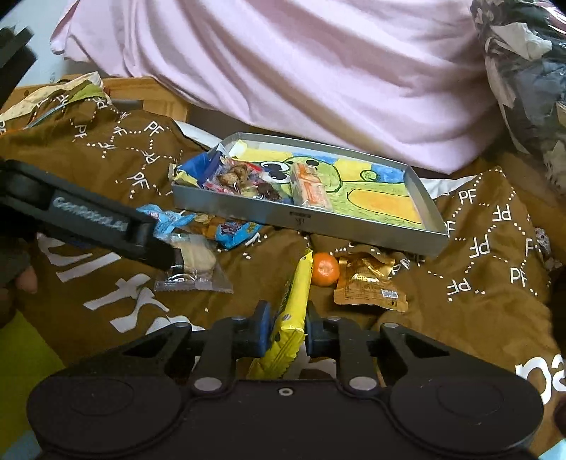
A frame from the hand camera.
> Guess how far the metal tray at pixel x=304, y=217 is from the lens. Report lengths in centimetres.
29.1
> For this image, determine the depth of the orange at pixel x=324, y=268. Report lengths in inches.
9.5
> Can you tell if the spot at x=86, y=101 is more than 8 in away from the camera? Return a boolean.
True
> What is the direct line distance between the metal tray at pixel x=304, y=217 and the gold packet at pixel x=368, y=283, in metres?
0.107
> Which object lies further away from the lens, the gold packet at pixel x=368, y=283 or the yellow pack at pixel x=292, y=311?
gold packet
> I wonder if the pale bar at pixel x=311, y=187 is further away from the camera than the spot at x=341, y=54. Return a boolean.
False
